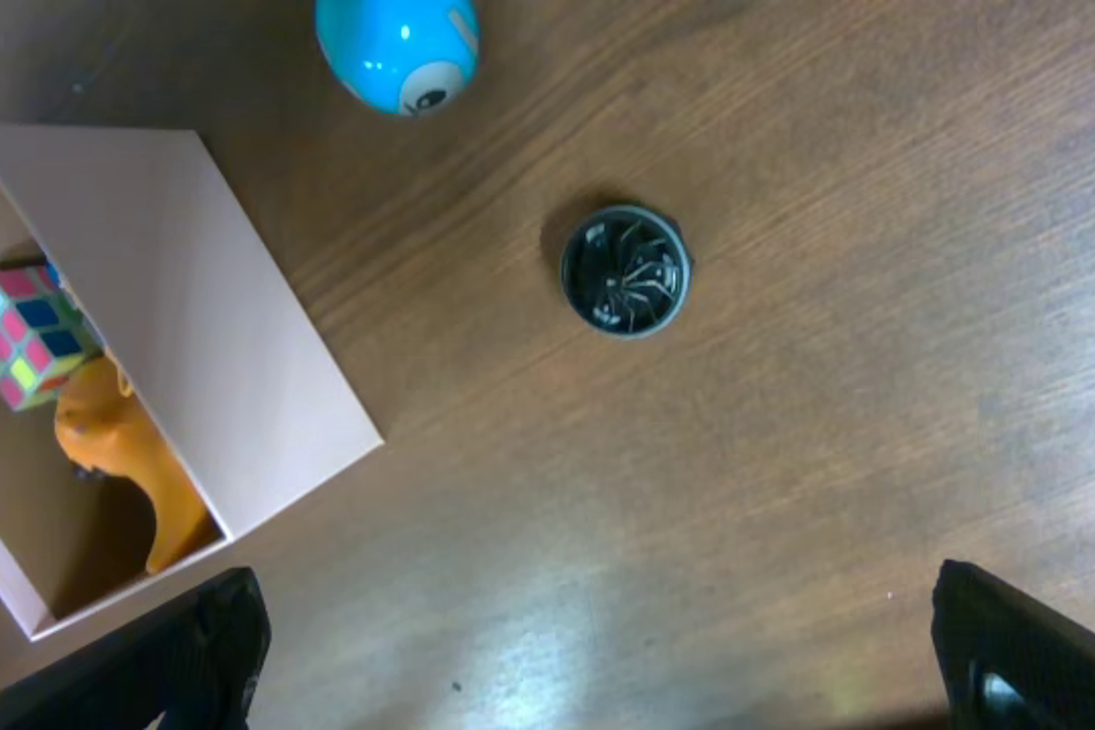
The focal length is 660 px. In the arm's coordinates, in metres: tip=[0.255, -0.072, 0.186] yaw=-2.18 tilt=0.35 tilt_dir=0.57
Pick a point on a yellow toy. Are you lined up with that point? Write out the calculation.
Yellow toy: pixel (108, 434)
Where the gripper would land: (736, 315)
Offset right in the image ≈ -0.281 m
Offset up in the image ≈ -0.064 m
Image right, in the arm's axes = (cos(yaw), sin(yaw)) = (cos(-2.18), sin(-2.18)) = (-0.572, -0.820)
Image up, in the arm's axes = (-sin(yaw), cos(yaw)) = (0.820, -0.572)
Move = offset right · image right + offset up · image up = -0.281 · (-0.572, -0.820) + (-0.064) · (0.820, -0.572) = (0.108, 0.267) m
Target = tip + move = (0.255, -0.072) + (0.108, 0.267) = (0.363, 0.195) m
Distance to move = √(0.108² + 0.267²) = 0.288 m
Lined up (within 0.02 m)? 0.288 ≥ 0.02, so no
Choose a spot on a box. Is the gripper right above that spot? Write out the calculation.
Box: pixel (104, 195)
Where the gripper would land: (736, 315)
Offset right in the image ≈ -0.255 m
Offset up in the image ≈ 0.047 m
Image right, in the arm's axes = (cos(yaw), sin(yaw)) = (cos(-2.18), sin(-2.18)) = (-0.572, -0.820)
Image up, in the arm's axes = (-sin(yaw), cos(yaw)) = (0.820, -0.572)
Move = offset right · image right + offset up · image up = -0.255 · (-0.572, -0.820) + 0.047 · (0.820, -0.572) = (0.184, 0.182) m
Target = tip + move = (0.255, -0.072) + (0.184, 0.182) = (0.439, 0.110) m
Distance to move = √(0.184² + 0.182²) = 0.259 m
Lined up (within 0.02 m)? 0.259 ≥ 0.02, so no
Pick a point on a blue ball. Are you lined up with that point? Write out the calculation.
Blue ball: pixel (400, 43)
Where the gripper would land: (736, 315)
Offset right in the image ≈ -0.118 m
Offset up in the image ≈ 0.101 m
Image right, in the arm's axes = (cos(yaw), sin(yaw)) = (cos(-2.18), sin(-2.18)) = (-0.572, -0.820)
Image up, in the arm's axes = (-sin(yaw), cos(yaw)) = (0.820, -0.572)
Move = offset right · image right + offset up · image up = -0.118 · (-0.572, -0.820) + 0.101 · (0.820, -0.572) = (0.150, 0.039) m
Target = tip + move = (0.255, -0.072) + (0.150, 0.039) = (0.405, -0.033) m
Distance to move = √(0.150² + 0.039²) = 0.155 m
Lined up (within 0.02 m)? 0.155 ≥ 0.02, so no
